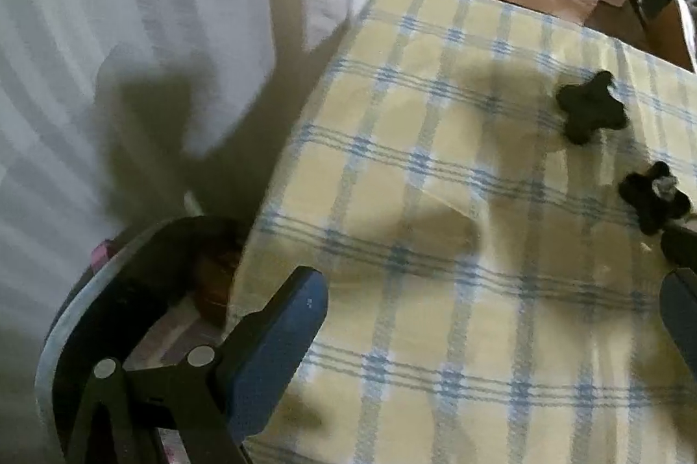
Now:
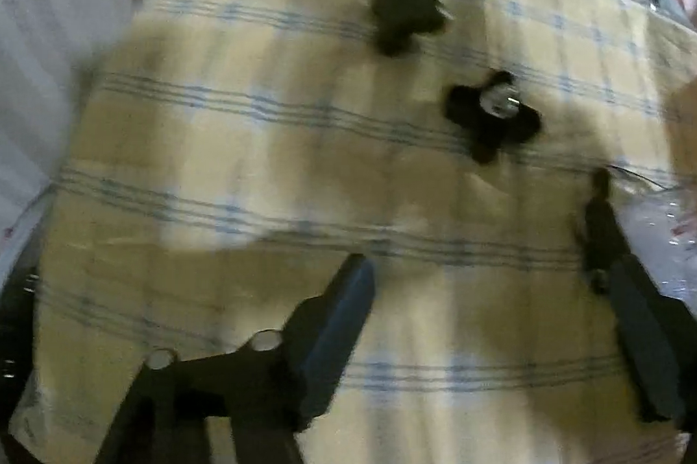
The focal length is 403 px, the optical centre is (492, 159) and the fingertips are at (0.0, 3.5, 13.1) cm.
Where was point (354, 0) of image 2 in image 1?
[542, 91]
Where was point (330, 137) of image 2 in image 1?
[542, 209]
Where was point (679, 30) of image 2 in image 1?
out of view
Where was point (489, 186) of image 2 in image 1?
[653, 252]
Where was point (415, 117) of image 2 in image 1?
[600, 197]
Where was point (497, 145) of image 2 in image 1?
[661, 221]
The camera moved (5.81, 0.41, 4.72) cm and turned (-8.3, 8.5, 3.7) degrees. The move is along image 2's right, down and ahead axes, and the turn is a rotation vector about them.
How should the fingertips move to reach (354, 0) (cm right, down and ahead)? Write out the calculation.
In image 1: (542, 91)
Lens distortion: too large to triangulate
Estimated depth ≈ 17.7 cm
Right of the camera ≈ -6.7 cm
Down from the camera ≈ -7.8 cm
Offset = (right, down, depth) − fingertips = (-6.7, -7.8, 17.7) − (0.0, 3.5, 13.1) = (-6.7, -11.3, 4.6) cm
If I closed now, would that point be between the fingertips? no
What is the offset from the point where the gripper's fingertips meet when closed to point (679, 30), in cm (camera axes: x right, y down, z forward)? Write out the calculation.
In image 1: out of view, so can't triangulate
Estimated depth ≈ 29.4 cm
Right of the camera ≈ 15.4 cm
Down from the camera ≈ -10.6 cm
Offset = (right, down, depth) − fingertips = (15.4, -10.6, 29.4) − (0.0, 3.5, 13.1) = (15.4, -14.1, 16.3) cm
If I closed now, would that point be between the fingertips? no
